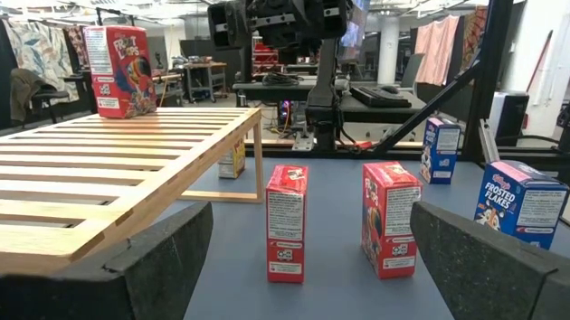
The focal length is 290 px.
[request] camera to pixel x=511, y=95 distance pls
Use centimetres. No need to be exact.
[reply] I'd say 134 cm.
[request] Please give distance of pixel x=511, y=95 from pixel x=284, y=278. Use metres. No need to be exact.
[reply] Somewhere around 1.52 m.
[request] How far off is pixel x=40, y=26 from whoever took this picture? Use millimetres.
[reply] I'd say 4900 mm.
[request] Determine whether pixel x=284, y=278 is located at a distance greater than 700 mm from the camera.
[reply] no
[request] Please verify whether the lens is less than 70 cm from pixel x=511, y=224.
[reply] yes
